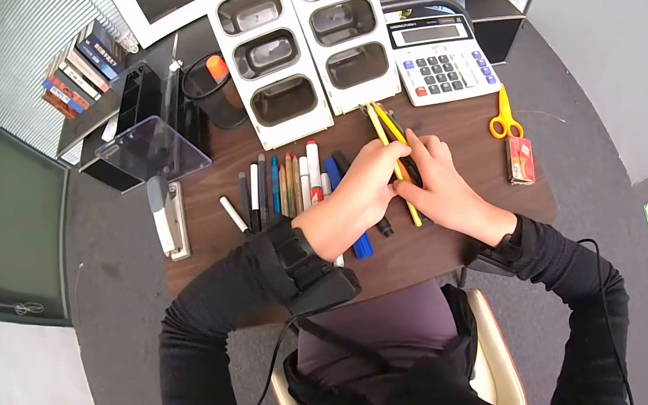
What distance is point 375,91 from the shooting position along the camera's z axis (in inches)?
14.95

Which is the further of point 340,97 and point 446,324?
point 446,324

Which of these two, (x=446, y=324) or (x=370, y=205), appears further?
(x=446, y=324)

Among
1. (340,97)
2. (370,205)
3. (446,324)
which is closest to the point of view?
(370,205)

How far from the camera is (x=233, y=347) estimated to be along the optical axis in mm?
1063

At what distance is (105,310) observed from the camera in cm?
126.2

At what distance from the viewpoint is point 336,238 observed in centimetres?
26.1

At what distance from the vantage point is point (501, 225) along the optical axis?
0.257 m

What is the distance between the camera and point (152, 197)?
37.4cm

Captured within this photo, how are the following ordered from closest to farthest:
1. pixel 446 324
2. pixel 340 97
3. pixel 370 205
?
pixel 370 205, pixel 340 97, pixel 446 324

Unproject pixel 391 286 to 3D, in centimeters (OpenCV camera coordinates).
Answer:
(8.1, 10.3, 33.7)

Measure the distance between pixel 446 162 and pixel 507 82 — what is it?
129.2cm

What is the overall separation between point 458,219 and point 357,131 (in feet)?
0.640

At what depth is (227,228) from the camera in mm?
391

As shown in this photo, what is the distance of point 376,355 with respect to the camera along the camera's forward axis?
0.427 m

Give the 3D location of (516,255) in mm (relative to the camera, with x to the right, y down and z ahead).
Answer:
(199, 58, 249)

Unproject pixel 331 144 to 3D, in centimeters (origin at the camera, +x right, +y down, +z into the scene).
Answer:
(1.0, -8.1, 39.8)

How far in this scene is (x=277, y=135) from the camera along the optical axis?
0.388 meters

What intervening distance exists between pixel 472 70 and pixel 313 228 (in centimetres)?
35.0

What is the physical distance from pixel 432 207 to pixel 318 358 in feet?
1.193

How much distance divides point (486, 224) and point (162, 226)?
1.364 feet

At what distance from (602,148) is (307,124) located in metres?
1.609
